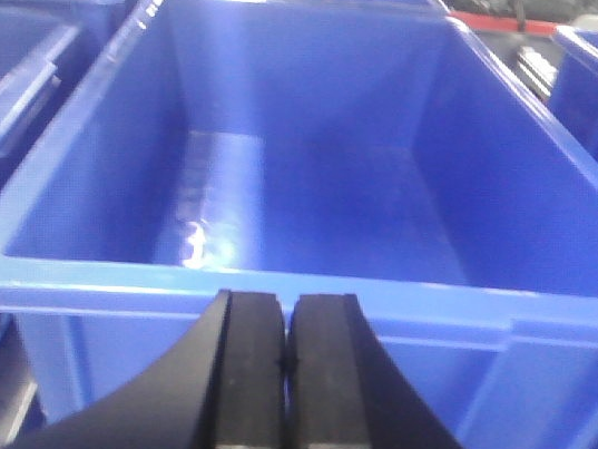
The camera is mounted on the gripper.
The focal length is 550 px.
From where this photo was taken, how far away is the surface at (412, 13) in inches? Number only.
24.7

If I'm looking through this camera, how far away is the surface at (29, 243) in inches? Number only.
10.5

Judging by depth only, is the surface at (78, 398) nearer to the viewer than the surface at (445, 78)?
Yes

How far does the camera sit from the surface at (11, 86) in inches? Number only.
14.6

